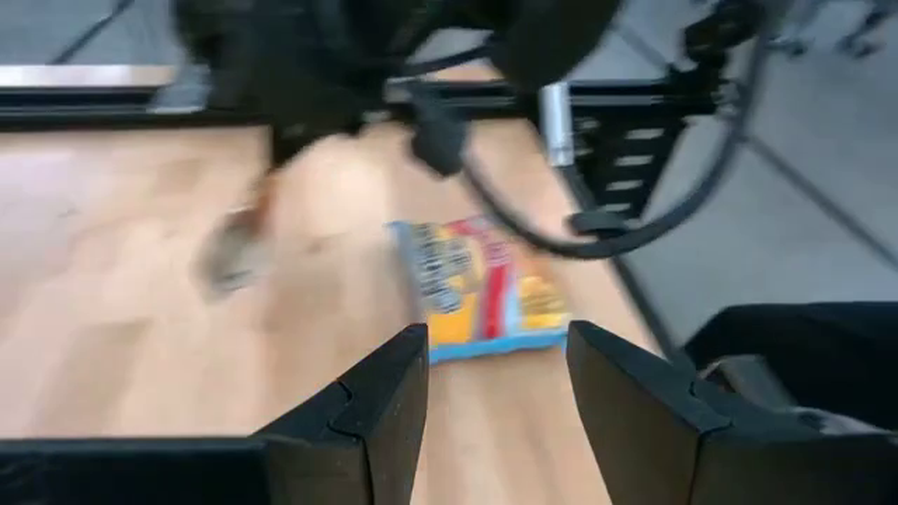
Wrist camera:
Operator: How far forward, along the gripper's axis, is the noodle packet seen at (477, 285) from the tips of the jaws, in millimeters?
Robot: approx. 195mm
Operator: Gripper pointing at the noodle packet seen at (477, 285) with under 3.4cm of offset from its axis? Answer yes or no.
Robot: no
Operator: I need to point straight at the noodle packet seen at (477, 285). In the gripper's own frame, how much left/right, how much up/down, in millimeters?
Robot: right by 6mm, then down by 71mm
